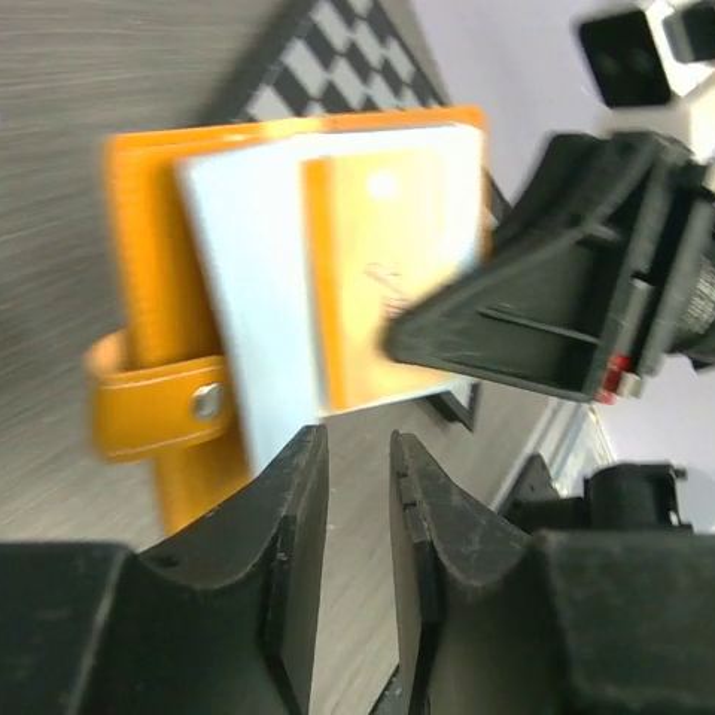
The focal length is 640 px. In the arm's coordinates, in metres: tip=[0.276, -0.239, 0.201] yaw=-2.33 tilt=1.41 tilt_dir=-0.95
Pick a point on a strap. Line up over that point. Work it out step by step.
Strap: at (145, 420)
Where the gripper would land: (218, 475)
Offset right in the image ≈ -0.026 m
Offset up in the image ≈ 0.008 m
Image right, in the arm's axes = (cos(yaw), sin(yaw)) = (cos(-2.33), sin(-2.33)) = (-0.688, -0.725)
Image up, in the arm's axes = (-sin(yaw), cos(yaw)) = (0.725, -0.688)
Move = offset right · image right + offset up · image up = -0.026 · (-0.688, -0.725) + 0.008 · (0.725, -0.688) = (0.024, 0.013) m
Target = tip + move = (0.276, -0.239) + (0.024, 0.013) = (0.300, -0.226) m
Distance to move = √(0.024² + 0.013²) = 0.027 m
Lined up before the move (within 0.02 m)? 0.027 ≥ 0.02, so no
